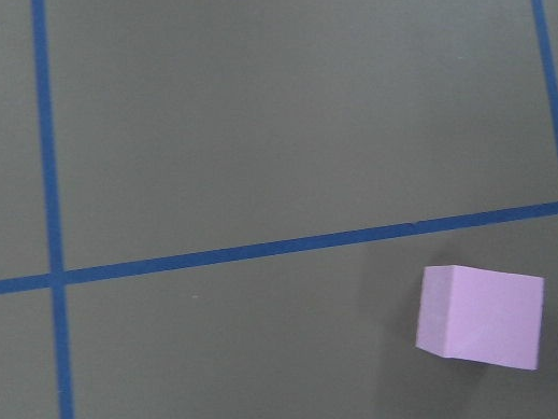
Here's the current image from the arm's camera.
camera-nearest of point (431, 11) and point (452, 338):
point (452, 338)
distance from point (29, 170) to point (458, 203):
31.5 cm
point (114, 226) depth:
36.0 cm
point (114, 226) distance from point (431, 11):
29.3 cm
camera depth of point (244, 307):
35.9 cm
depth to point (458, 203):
37.6 cm
